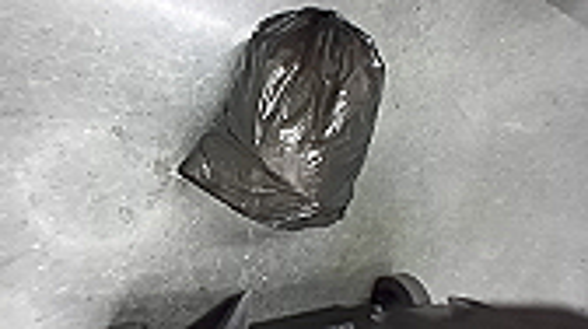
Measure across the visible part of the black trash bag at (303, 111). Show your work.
Physical size ~ 32.1 cm
Edge pixels: (249, 214), (349, 25)
Size in the image = sqrt((349 - 249)**2 + (214 - 25)**2) = 214 px
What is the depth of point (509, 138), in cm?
100.2
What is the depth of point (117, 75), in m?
0.520
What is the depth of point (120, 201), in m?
0.542
